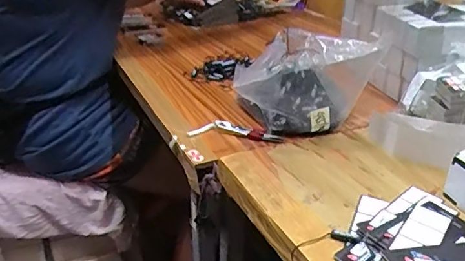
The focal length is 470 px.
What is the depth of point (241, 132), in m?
0.634
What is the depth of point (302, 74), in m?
0.551
